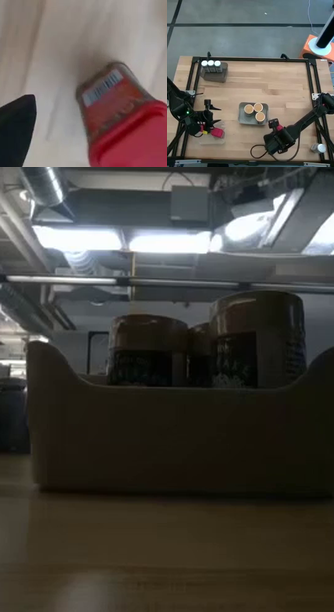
(1) Give the range difference of the spot at [93, 45] relative to the spot at [22, 128]. (in meters)
Solution: About 0.085 meters
(2) What's the distance from my viewpoint to the small red boxy container at [140, 139] (meters)?
Solution: About 0.120 meters
(3) what is distance of the spot at [128, 30] to the camera
(in meters)
Solution: About 0.182 meters
(4) Find the distance between the spot at [53, 119] and the camera. (in meters)
Solution: About 0.201 meters
(5) Depth reading at the spot at [133, 71] (meters)?
Solution: About 0.193 meters
